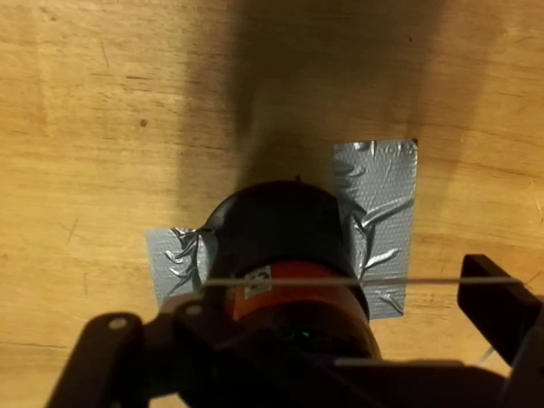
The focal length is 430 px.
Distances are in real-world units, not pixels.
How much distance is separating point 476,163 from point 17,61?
0.258 m

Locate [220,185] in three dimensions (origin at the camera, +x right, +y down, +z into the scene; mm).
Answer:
(-30, -11, 252)

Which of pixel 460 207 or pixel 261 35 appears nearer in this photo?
pixel 261 35

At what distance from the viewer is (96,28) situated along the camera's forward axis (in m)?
0.214

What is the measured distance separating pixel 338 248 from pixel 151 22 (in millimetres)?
148

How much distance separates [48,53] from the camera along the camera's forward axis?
8.59 inches

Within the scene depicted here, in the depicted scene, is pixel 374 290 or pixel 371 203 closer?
pixel 371 203

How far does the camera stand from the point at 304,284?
0.588ft

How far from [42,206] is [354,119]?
0.189 meters

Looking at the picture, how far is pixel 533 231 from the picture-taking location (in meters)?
0.272

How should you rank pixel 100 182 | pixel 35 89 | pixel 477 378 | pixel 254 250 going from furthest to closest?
pixel 100 182 > pixel 35 89 > pixel 254 250 > pixel 477 378

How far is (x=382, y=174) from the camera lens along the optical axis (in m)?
0.252

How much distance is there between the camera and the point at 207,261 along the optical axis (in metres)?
0.268

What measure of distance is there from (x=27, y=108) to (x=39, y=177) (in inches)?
1.57

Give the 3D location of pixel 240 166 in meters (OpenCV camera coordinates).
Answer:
(-0.018, -0.022, 0.247)

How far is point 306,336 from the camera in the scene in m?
0.152

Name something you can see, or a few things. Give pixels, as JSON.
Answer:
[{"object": "tan rubber band", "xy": [389, 282]}]

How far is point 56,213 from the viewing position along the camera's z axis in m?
0.255
